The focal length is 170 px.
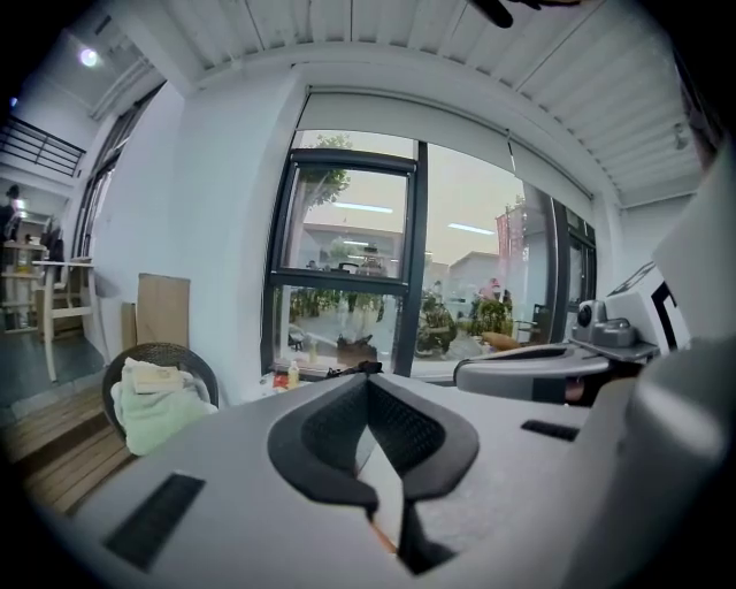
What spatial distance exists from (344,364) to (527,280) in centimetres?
172.4

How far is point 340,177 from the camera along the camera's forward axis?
1.045 metres

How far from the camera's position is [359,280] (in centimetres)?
105.0

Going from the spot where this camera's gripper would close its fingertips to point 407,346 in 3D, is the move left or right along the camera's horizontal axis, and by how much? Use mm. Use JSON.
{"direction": "right", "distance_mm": 250}

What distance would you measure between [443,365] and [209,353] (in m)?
1.527

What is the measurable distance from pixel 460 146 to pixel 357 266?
3.840 ft

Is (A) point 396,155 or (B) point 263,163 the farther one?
(A) point 396,155

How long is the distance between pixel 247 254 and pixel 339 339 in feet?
2.548

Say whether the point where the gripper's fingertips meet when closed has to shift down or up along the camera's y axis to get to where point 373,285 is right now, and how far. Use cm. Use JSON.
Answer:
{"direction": "up", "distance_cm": 8.4}

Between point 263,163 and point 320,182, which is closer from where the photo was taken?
point 263,163

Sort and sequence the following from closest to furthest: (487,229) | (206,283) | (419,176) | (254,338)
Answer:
(206,283), (254,338), (419,176), (487,229)

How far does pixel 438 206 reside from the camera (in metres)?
1.092

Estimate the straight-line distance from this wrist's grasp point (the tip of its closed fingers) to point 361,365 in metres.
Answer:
0.904

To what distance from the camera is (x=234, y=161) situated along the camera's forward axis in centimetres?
69.1

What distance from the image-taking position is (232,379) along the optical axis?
0.728m

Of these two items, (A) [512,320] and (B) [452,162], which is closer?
(B) [452,162]

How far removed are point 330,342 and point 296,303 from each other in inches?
14.10

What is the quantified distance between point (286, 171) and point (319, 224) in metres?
0.446

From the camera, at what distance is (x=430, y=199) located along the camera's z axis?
108.1 cm

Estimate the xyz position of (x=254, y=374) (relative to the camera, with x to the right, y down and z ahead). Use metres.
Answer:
(-0.685, 0.514, 0.900)

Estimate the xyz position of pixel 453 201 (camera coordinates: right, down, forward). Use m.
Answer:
(0.631, -0.645, 1.102)

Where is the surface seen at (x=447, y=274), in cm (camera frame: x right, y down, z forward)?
(56.6, -11.5, 114.0)

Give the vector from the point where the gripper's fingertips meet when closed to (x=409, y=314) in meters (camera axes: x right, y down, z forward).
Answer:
(0.258, 0.092, 0.930)

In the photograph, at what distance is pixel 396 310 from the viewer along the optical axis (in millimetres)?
1166

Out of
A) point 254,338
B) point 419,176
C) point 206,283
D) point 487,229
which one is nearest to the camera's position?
point 206,283

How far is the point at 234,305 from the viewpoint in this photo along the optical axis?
722 mm

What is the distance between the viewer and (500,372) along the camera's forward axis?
77mm
